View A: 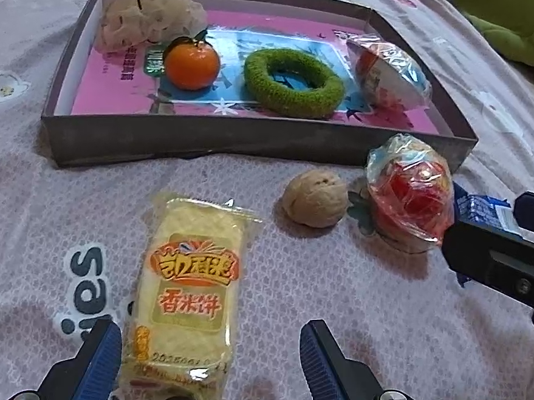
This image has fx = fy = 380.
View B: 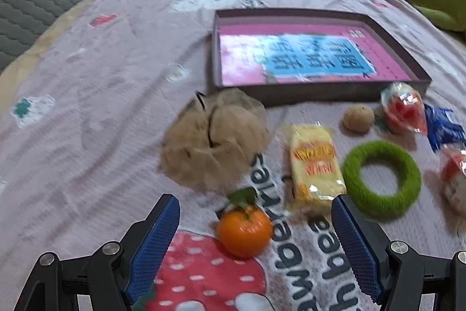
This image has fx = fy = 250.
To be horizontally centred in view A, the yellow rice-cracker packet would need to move right.
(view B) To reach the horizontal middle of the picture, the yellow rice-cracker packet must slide left.
